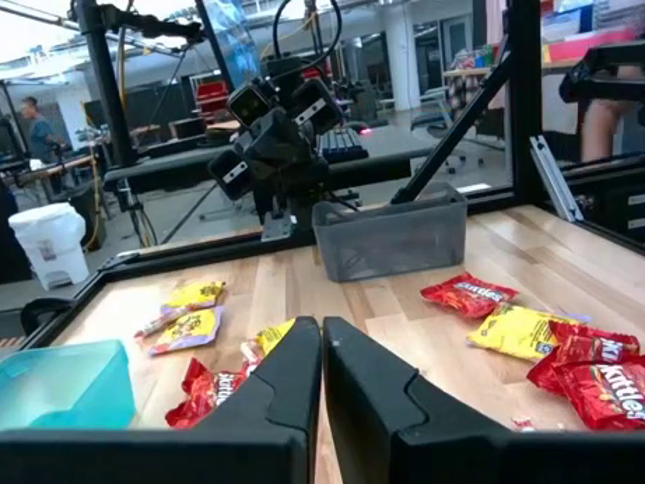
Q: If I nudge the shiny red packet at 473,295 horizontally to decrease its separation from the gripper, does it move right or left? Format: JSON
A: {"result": "left"}
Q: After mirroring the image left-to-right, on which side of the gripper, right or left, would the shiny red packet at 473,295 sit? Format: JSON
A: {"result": "left"}
